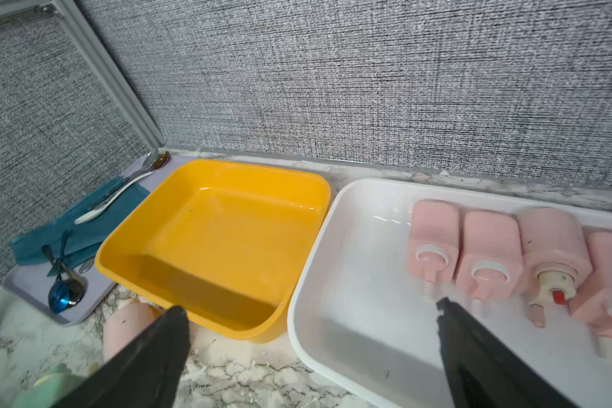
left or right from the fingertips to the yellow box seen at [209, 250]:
left
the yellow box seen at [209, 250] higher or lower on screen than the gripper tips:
higher
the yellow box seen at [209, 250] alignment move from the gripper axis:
left 190mm, down 238mm
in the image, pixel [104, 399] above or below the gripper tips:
below
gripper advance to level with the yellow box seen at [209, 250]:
302mm
